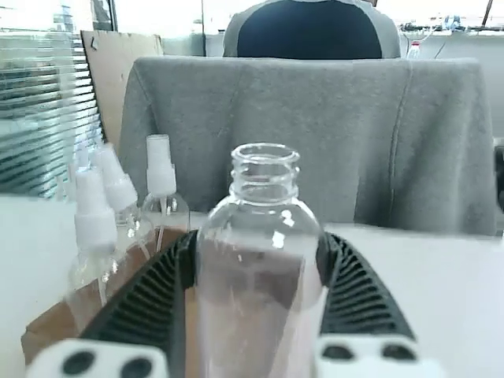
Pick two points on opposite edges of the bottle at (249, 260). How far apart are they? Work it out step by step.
True size ≈ 4.0 cm
Edges: (196, 260), (315, 260)
Apparent size = 315 - 196 = 119 px
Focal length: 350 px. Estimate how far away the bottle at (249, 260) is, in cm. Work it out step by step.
Depth = focal length · true size / apparent size = 350 · 4.0 / 119 = 11.8 cm
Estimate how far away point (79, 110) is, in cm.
117.1
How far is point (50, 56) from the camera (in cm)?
105.2
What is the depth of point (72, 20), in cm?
112.9
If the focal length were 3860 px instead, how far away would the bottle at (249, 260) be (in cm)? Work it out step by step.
Depth = focal length · true size / apparent size = 3860 · 4.0 / 119 = 129.7 cm
